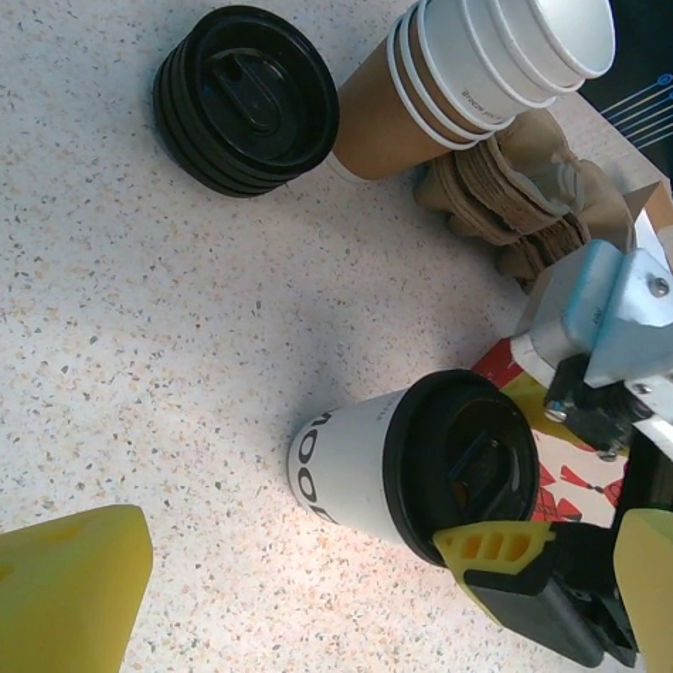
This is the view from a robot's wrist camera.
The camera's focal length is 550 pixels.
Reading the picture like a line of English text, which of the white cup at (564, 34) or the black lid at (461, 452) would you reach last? the white cup
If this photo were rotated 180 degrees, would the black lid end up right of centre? no
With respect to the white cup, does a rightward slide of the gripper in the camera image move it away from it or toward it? toward it
